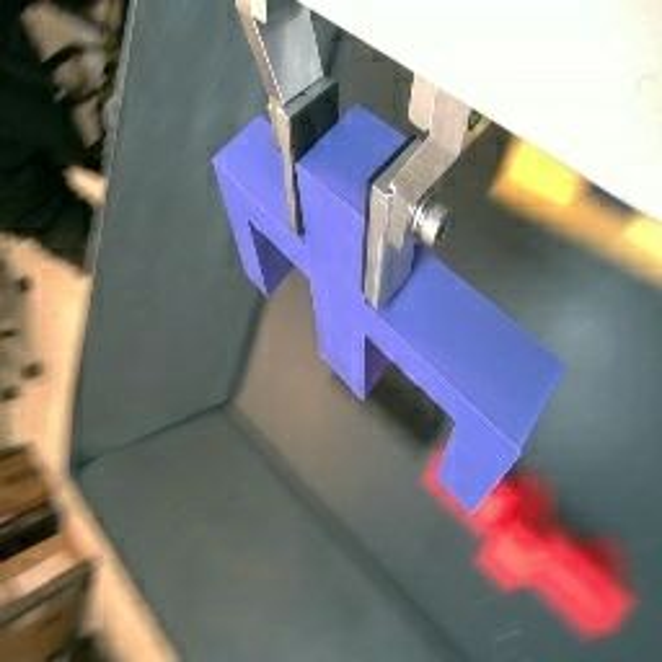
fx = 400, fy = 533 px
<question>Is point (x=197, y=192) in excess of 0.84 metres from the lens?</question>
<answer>No</answer>
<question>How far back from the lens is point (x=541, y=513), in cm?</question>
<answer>34.8 centimetres</answer>
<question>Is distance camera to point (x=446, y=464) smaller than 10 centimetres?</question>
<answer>No</answer>
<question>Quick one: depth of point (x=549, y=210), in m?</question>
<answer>0.339 metres</answer>
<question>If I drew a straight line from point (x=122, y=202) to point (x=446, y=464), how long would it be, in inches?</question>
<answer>18.1 inches</answer>
